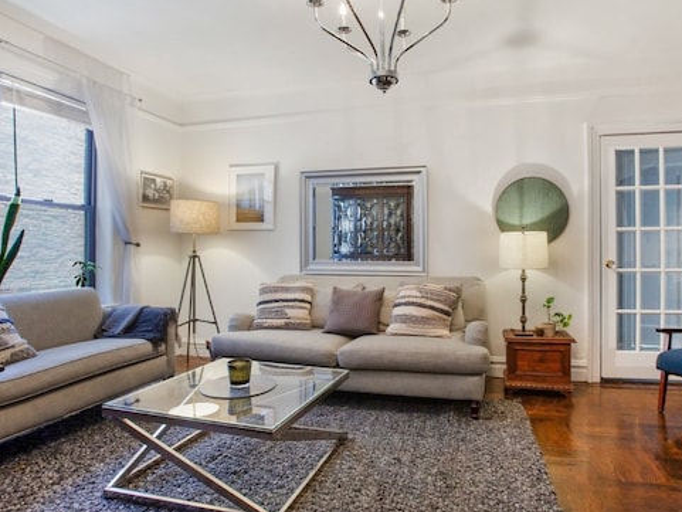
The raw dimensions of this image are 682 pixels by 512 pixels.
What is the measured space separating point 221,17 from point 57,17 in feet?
3.72

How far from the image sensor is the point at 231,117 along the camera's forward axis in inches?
181

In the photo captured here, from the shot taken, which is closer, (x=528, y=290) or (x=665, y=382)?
(x=665, y=382)

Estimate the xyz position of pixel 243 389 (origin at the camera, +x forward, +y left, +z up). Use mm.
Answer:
(2300, 480, -667)

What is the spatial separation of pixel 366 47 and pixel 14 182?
2729mm

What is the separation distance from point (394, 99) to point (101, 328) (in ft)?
9.88

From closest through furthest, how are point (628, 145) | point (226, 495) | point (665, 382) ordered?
point (226, 495), point (665, 382), point (628, 145)

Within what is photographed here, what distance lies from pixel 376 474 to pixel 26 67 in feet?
11.7

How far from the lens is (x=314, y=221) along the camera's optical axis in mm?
4324

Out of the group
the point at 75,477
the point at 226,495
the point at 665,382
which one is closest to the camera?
the point at 226,495

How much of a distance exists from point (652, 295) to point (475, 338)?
1666mm

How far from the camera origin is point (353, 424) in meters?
2.70

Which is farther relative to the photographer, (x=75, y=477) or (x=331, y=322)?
(x=331, y=322)

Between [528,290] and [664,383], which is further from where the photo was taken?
[528,290]

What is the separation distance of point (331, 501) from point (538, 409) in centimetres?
171

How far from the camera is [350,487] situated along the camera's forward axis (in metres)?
2.00

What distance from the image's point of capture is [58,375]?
2.61 meters

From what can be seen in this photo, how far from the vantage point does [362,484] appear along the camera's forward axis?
2.03 meters

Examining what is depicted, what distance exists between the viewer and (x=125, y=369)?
308cm

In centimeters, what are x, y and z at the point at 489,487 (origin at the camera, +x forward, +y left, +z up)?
(196, -67, -104)

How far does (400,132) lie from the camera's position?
4008 mm

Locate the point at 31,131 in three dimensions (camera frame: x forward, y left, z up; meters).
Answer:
(3.52, 2.24, 0.91)

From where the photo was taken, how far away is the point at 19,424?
2.43 m
